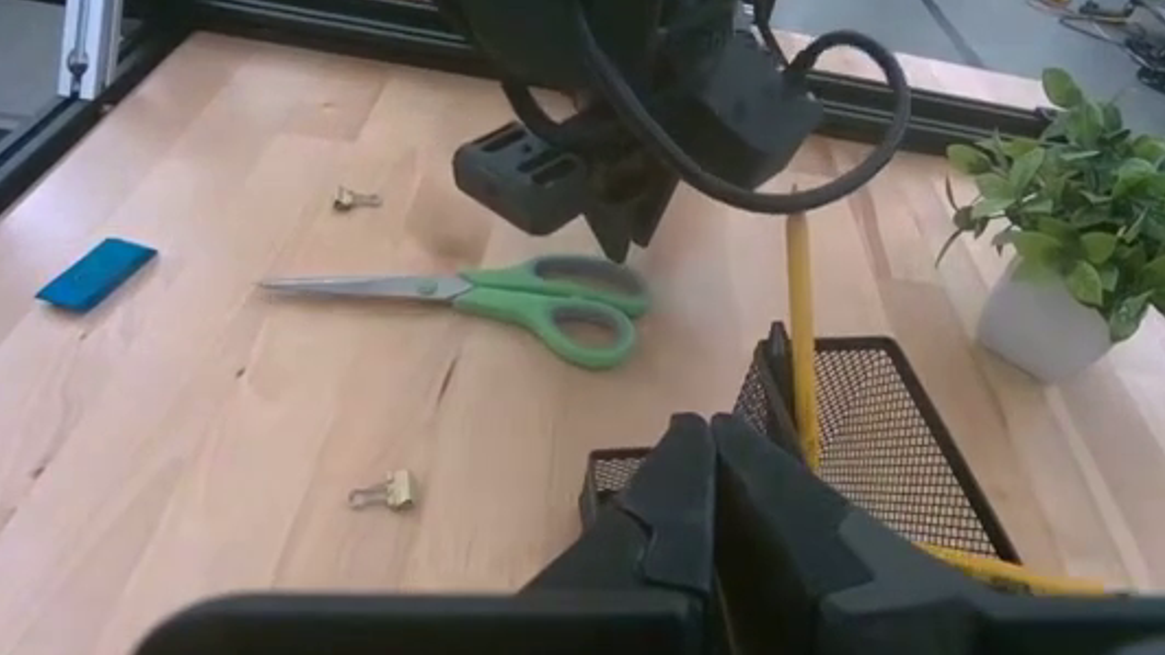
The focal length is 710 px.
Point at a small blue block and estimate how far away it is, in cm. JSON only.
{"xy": [114, 259], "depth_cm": 33.3}
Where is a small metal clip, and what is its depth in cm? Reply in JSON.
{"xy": [393, 493], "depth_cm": 28.1}
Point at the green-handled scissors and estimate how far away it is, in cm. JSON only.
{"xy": [563, 292], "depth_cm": 37.4}
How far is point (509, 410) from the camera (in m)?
0.321
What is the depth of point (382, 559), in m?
0.263
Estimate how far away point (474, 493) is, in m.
0.289
